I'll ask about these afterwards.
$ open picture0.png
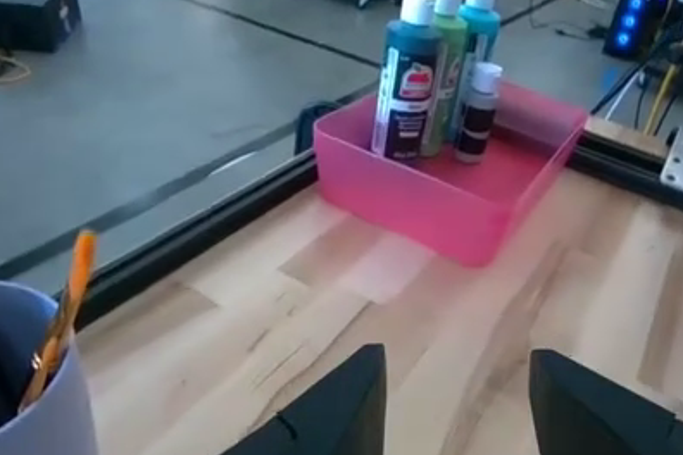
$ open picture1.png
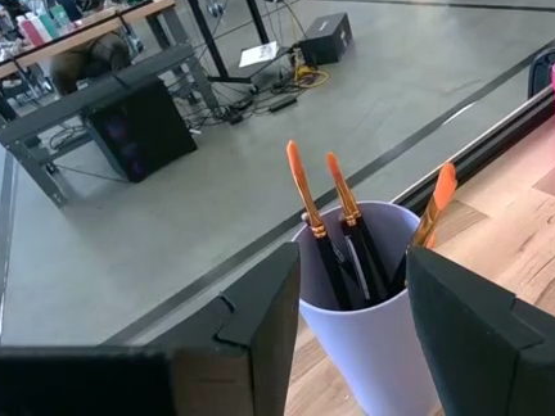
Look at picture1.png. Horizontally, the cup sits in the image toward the right.
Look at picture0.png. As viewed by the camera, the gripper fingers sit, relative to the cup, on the right.
